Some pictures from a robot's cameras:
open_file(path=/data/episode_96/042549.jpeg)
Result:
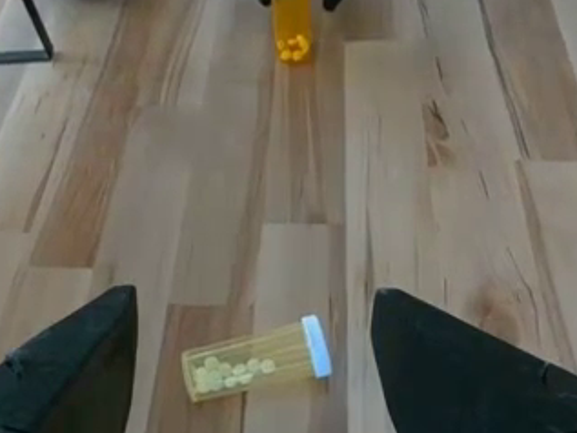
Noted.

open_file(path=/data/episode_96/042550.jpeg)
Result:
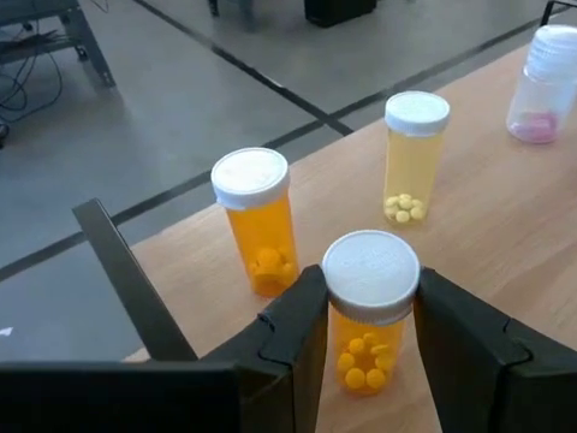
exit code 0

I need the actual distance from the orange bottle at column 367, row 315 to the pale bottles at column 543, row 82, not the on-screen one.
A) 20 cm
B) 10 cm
A
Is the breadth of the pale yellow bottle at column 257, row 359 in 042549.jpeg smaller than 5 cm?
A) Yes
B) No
A
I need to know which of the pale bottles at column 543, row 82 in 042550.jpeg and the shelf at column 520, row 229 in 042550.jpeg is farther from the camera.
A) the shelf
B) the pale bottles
B
